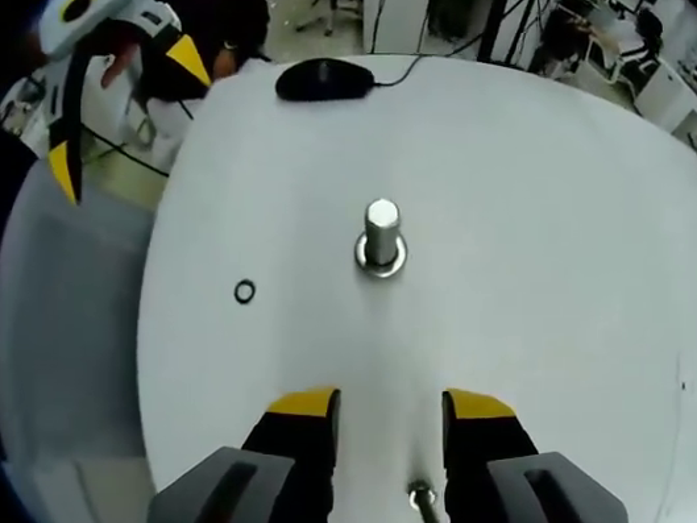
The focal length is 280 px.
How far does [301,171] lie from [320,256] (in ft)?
0.272

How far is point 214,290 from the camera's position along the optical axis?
8.00 inches

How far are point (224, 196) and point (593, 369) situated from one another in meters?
0.356

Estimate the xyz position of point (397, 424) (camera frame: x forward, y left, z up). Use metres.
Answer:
(0.159, -0.030, -0.107)

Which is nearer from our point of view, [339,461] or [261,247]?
[339,461]

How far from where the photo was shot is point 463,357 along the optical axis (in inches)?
6.73

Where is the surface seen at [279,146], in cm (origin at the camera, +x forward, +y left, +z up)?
(24.8, 6.8, 11.0)

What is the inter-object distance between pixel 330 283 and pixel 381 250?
52 mm

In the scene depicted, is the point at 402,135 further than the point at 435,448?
Yes

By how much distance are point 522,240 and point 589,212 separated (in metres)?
0.104

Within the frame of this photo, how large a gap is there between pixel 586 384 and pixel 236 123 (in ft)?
1.399

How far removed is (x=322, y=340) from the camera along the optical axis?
0.184 metres

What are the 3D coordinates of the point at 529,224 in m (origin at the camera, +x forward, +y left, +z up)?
(0.201, -0.151, 0.033)

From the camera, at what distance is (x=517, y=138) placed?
23.6cm

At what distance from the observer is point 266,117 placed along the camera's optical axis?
10.53 inches

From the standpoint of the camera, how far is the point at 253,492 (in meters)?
0.047

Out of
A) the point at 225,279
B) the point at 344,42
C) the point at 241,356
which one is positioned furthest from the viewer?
the point at 344,42

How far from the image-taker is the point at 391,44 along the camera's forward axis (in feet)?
4.536

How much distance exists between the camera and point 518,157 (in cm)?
22.6

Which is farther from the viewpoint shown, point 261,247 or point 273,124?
point 273,124

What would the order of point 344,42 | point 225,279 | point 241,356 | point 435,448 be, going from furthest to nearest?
point 344,42 → point 225,279 → point 241,356 → point 435,448

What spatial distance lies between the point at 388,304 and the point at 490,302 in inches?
2.97

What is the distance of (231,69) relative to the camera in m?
0.683
